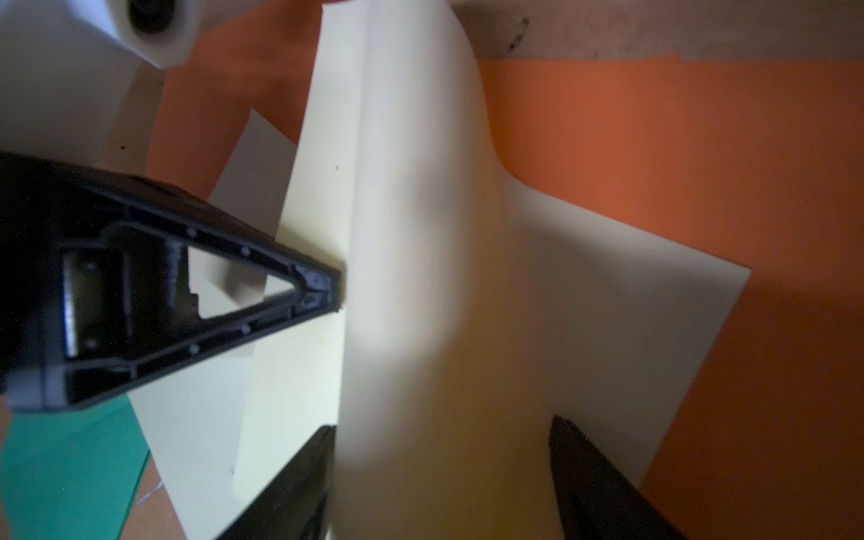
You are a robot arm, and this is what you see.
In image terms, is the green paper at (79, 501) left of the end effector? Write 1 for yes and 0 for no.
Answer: 1
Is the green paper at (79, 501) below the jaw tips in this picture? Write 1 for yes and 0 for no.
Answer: 1
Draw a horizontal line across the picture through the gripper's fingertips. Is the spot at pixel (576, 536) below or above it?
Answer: below
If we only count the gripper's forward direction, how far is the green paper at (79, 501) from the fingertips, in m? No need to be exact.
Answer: 0.05 m
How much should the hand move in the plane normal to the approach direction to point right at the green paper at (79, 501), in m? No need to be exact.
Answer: 0.24 m left and 0.14 m down
